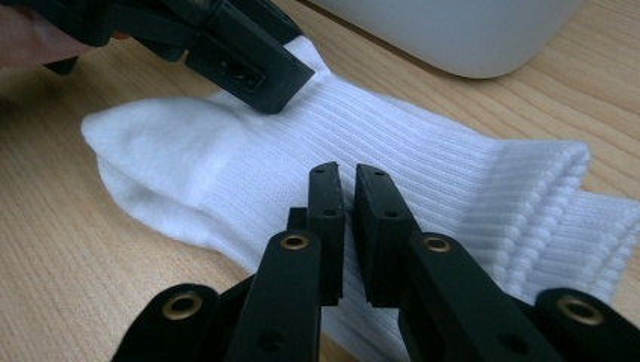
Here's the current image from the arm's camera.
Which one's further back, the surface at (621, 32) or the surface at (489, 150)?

surface at (621, 32)

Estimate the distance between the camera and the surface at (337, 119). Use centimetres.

12

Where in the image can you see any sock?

(421, 174)

